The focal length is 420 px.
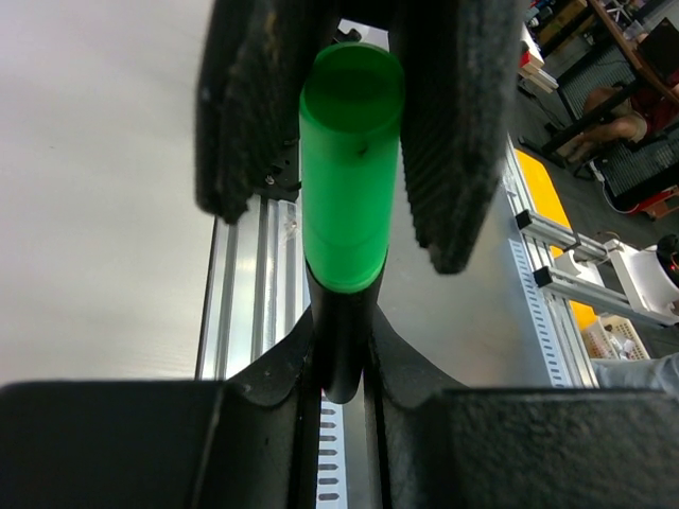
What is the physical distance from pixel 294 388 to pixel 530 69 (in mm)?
1168

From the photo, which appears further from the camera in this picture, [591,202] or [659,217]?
[659,217]

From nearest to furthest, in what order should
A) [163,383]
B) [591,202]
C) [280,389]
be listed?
[163,383]
[280,389]
[591,202]

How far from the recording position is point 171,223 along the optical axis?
36.6cm

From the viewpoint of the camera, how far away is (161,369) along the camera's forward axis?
1.008ft

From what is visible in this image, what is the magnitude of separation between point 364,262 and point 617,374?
1209mm

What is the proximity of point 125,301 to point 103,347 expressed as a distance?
0.038 metres

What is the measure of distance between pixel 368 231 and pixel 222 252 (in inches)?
12.85

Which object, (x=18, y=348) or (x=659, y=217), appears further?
(x=659, y=217)

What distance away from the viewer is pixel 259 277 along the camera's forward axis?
0.389 meters

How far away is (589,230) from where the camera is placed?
10.163ft

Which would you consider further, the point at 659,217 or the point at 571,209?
the point at 659,217

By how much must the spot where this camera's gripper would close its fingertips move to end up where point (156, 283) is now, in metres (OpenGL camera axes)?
(-0.151, -0.004, -0.185)

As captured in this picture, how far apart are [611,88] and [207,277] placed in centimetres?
374.2

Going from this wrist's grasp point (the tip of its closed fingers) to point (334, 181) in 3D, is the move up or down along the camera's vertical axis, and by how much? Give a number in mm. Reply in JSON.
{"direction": "up", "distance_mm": 30}

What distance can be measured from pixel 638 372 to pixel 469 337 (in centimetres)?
76.9

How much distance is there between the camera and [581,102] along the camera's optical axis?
152.03 inches

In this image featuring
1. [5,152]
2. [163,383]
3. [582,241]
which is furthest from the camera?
[582,241]

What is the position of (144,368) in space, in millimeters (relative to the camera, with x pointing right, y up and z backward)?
(-146, -82, -301)

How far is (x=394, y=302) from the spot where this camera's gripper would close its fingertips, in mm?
328

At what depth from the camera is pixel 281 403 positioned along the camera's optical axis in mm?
61

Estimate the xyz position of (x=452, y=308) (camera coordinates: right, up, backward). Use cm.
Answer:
(13.4, -6.5, -52.3)

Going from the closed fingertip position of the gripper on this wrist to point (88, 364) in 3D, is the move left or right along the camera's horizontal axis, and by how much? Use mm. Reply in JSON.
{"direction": "left", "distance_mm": 175}

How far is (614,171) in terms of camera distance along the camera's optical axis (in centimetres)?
387.8

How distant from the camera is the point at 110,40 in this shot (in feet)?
1.391

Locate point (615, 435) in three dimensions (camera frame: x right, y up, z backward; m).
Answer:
(0.021, -0.014, -0.032)

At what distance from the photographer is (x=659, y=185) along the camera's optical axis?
364.8 centimetres
